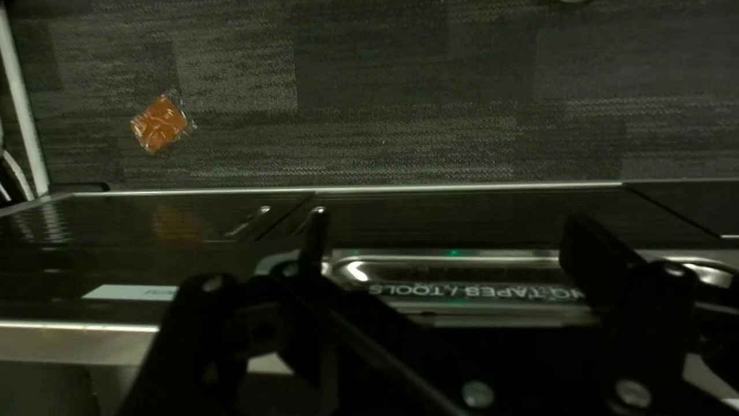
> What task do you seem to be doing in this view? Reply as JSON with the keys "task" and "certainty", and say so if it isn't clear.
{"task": "unclear; your gripper is empty as far as can be seen, near some shiny dark drawers", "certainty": "low"}
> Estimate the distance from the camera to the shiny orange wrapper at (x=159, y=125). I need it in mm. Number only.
1152
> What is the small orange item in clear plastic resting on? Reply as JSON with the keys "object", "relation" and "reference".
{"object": "small orange item in clear plastic", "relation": "on", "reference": "grey carpet"}
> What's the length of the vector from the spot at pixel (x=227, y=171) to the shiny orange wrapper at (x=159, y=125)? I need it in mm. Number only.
219
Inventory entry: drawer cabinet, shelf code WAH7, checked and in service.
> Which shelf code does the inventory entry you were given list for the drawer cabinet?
WAH7
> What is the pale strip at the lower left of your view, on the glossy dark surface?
a white label
